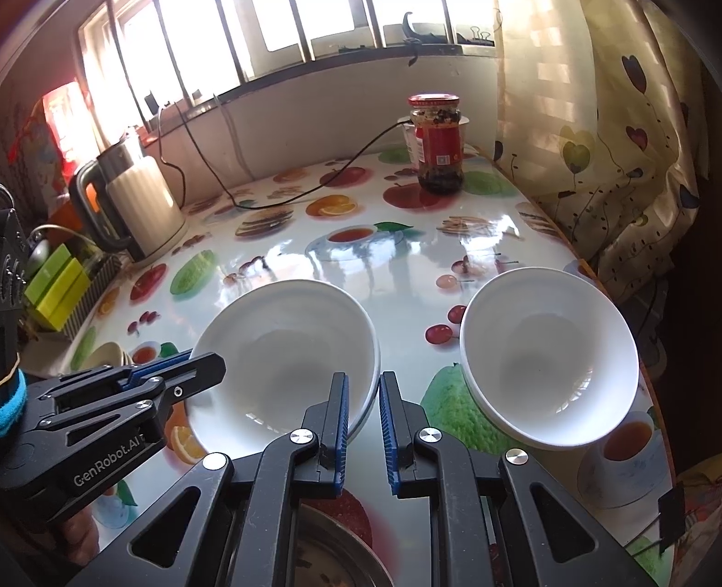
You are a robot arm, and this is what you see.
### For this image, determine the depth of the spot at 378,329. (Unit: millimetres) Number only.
224

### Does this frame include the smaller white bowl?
yes

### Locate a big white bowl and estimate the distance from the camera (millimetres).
287,358, 169 mm

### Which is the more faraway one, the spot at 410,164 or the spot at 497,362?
spot at 410,164

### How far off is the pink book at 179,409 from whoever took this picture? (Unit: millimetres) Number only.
can't see any pink book

